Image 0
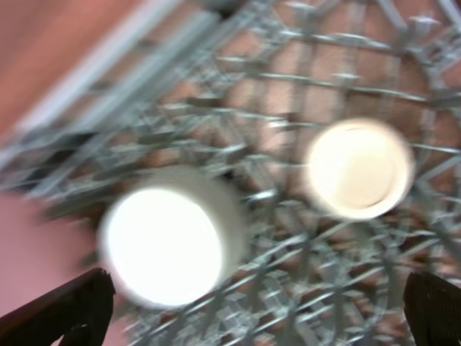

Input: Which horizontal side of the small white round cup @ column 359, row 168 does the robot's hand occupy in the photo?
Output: left
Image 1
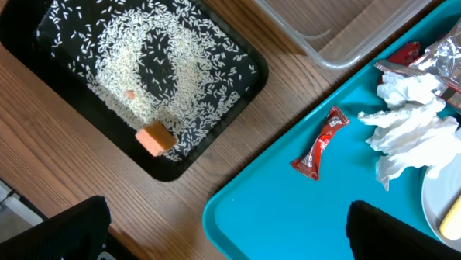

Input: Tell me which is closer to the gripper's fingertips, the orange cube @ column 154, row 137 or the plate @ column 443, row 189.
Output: orange cube
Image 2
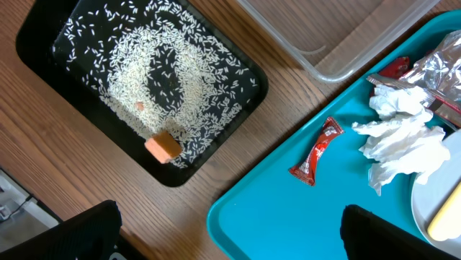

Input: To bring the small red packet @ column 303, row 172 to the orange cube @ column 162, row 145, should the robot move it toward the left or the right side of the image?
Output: left
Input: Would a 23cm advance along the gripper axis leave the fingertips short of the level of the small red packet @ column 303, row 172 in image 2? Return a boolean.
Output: false
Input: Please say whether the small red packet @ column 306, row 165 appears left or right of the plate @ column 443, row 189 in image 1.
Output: left
